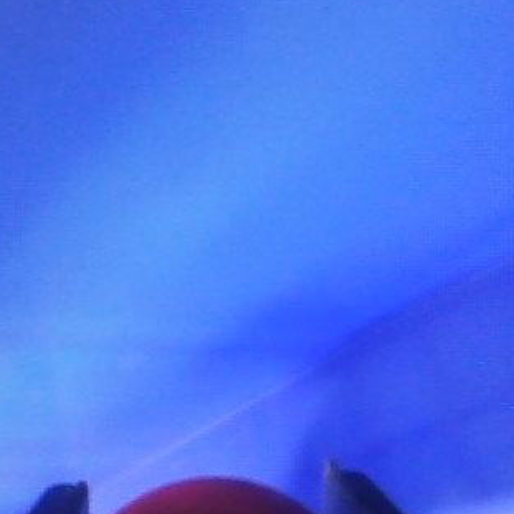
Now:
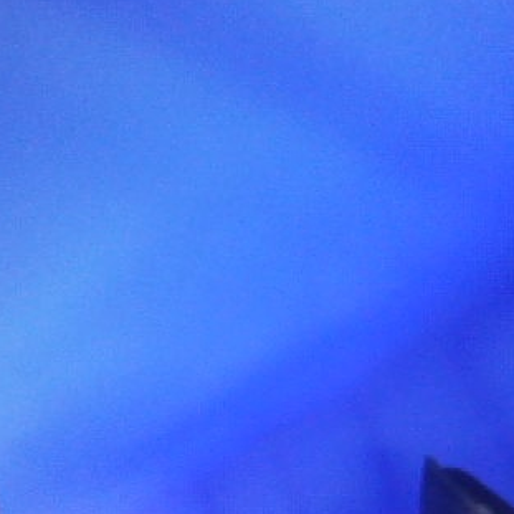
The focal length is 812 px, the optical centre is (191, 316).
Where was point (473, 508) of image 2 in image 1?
on the gripper
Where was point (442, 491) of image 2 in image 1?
on the gripper
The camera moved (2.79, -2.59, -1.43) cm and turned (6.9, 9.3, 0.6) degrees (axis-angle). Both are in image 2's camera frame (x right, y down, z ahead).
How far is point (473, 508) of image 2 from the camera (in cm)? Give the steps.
Same point in image 1: it moves with the camera, so can't triangulate
Depth: about 9.9 cm
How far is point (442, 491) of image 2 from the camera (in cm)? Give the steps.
Same point in image 1: it moves with the camera, so can't triangulate
Depth: about 10.5 cm
